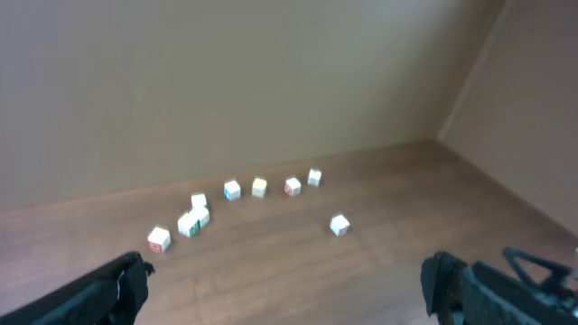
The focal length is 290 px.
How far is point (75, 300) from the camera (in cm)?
6.4
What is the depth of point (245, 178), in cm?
78.0
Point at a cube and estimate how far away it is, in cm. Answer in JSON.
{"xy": [159, 236], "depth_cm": 57.0}
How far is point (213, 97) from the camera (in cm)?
64.2
